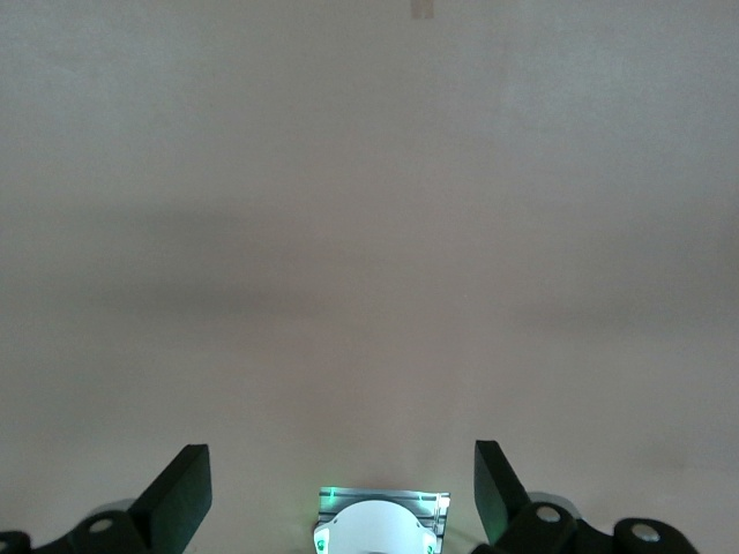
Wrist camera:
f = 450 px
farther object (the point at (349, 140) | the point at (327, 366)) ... The point at (327, 366).
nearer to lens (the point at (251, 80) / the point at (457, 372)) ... The point at (251, 80).
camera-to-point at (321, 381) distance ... 0.605 m.
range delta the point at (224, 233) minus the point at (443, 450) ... -0.105 m.
